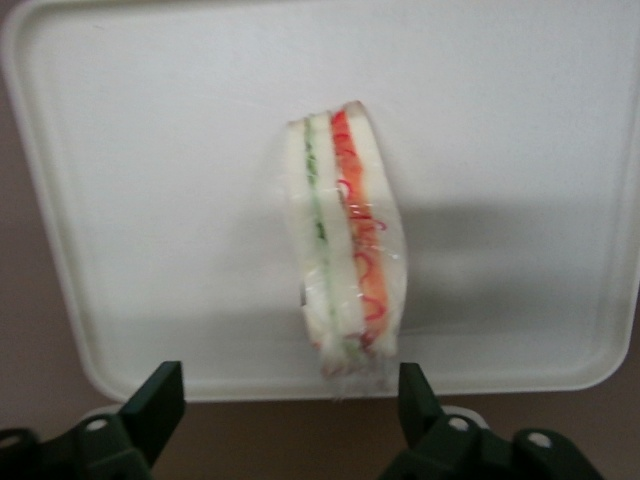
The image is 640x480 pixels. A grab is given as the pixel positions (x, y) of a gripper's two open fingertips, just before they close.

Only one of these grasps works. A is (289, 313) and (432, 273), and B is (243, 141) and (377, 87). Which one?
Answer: A

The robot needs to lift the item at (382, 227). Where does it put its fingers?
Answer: [[274, 298], [439, 250]]

